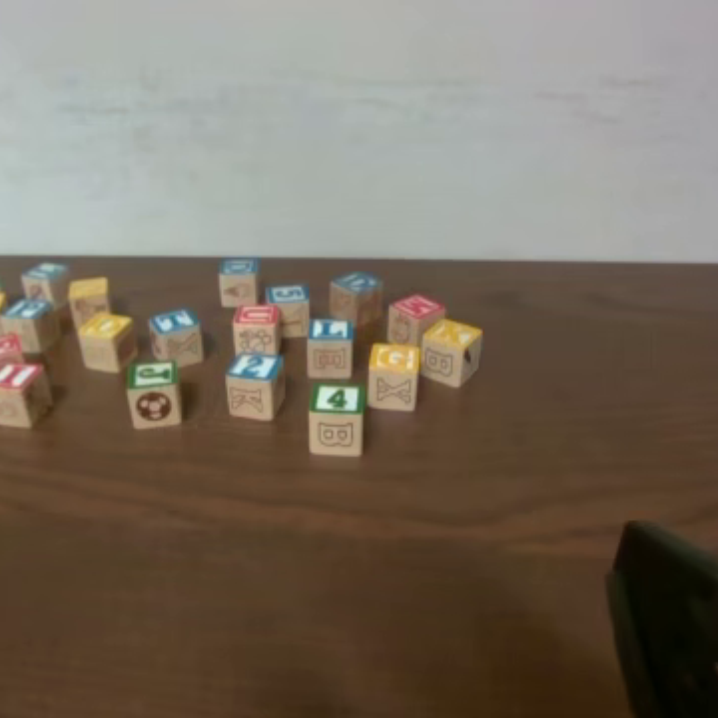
**Question:** In the real world, how wide is the block at column 451, row 340?
(A) 3.1 in (B) 1.4 in
**Answer:** (B) 1.4 in

**Question:** What is the depth value of the block at column 451, row 340?
(A) 16.5 in (B) 26.4 in
**Answer:** (A) 16.5 in

